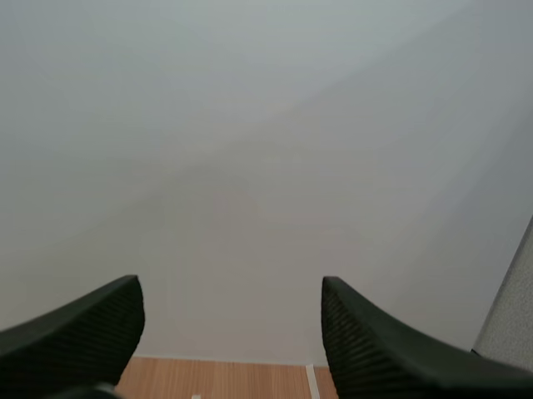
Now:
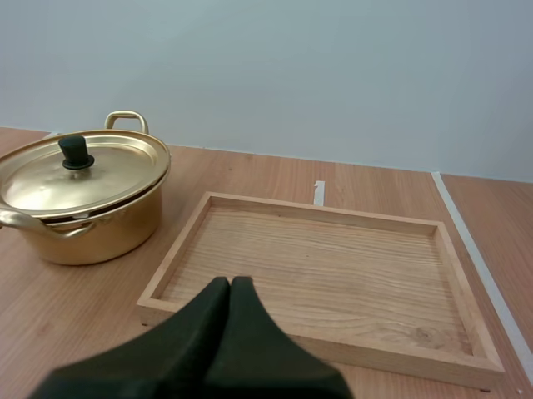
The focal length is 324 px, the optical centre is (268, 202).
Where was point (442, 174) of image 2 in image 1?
[315, 367]
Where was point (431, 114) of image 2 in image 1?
[299, 319]
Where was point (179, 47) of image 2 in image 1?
[43, 263]
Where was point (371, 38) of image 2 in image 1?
[239, 263]
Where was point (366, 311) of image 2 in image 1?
out of view
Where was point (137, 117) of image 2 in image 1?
out of view
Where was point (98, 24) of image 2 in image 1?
out of view
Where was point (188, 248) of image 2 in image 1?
out of view
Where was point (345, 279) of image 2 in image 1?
out of view
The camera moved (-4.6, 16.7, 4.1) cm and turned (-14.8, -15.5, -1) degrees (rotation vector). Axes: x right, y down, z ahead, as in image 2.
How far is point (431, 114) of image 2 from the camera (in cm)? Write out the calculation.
Match in image 1: (299, 319)
Lens distortion: small
Without the rotation = (299, 319) rotated by (14.8, 15.5, 1) degrees = (387, 236)
Parallax in y = 236 - 114 = 122 px
Pixels from centre = 236 - 202 = 34 px
Depth = (focal length * move down - pixels from centre * move ahead) / parallax = (324 * 16.7 - 34 * 4.1) / 122 = (5410.8 - 139.4) / 122 = 5271.4 / 122 = 43.2 cm
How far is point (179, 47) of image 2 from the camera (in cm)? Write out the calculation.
Match in image 1: (43, 263)
Lens distortion: small
Without the rotation = (43, 263) rotated by (14.8, 15.5, 1) degrees = (157, 173)
Parallax in y = 173 - 47 = 126 px
Pixels from centre = 173 - 202 = -29 px
Depth = (focal length * move down - pixels from centre * move ahead) / parallax = (324 * 16.7 - (-29) * 4.1) / 126 = (5410.8 - (-118.9)) / 126 = 5529.7 / 126 = 43.9 cm
